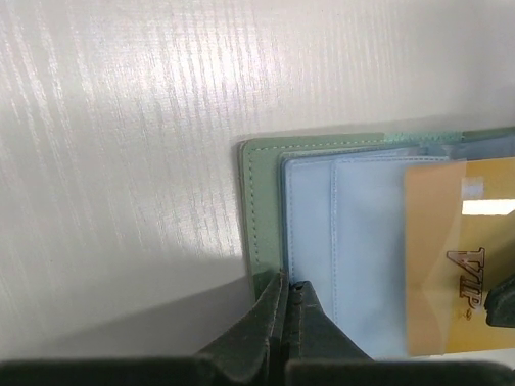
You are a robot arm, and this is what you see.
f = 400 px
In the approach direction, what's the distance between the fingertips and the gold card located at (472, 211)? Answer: In the gripper's forward direction, the gap from the tips to the gold card located at (472, 211) measures 23mm.
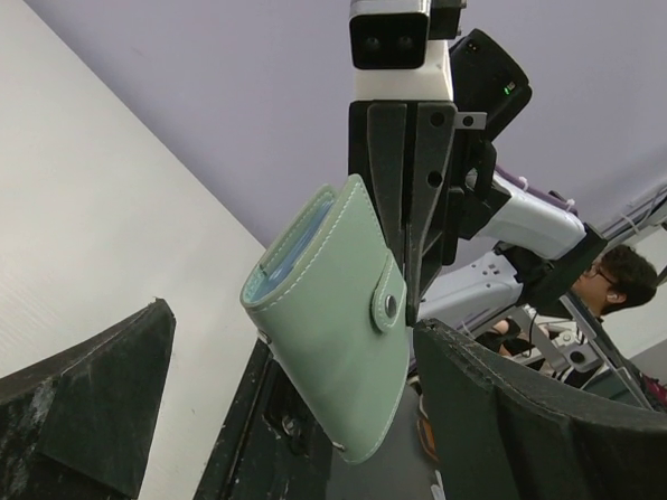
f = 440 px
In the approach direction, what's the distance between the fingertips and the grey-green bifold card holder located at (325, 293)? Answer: In the gripper's forward direction, the gap from the tips to the grey-green bifold card holder located at (325, 293) measures 14mm.
